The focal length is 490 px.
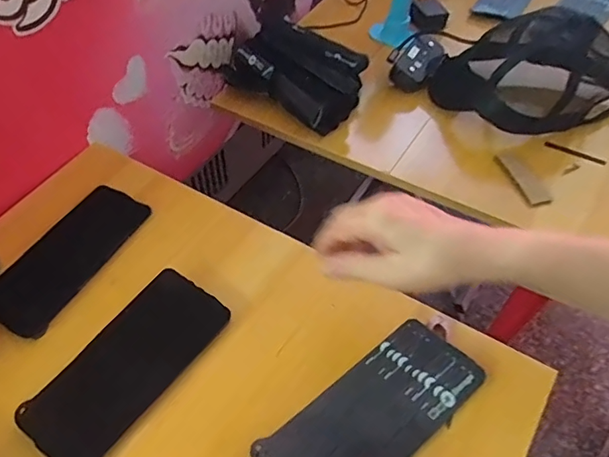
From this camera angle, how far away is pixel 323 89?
70.0cm

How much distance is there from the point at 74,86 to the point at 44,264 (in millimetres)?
272

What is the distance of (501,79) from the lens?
2.767 feet

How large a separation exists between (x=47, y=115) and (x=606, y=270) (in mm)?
642

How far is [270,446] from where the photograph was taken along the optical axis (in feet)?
1.303

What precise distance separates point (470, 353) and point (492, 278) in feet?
0.446

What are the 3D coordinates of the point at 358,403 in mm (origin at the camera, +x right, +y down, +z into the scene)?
(45, 153, 428)

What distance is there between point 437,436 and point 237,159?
84.9cm

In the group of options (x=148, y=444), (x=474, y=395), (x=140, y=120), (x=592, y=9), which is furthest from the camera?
(x=592, y=9)

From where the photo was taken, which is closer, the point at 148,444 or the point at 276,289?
the point at 148,444

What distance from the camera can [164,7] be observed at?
65.8cm

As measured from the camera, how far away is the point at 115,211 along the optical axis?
1.839 feet

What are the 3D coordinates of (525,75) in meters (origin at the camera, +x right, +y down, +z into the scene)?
(0.331, -0.231, 0.820)

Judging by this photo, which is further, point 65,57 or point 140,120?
point 140,120

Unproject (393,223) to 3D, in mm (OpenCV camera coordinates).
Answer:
(62, -3, 367)

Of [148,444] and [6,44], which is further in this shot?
[6,44]

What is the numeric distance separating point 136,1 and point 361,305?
465 mm

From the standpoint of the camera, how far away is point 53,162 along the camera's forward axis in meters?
0.656

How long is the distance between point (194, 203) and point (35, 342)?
0.231m

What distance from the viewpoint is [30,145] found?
63.6 cm

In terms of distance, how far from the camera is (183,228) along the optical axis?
1.791 ft

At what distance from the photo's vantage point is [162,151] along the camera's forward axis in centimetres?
77.8

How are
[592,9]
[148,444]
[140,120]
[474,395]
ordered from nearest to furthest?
1. [148,444]
2. [474,395]
3. [140,120]
4. [592,9]
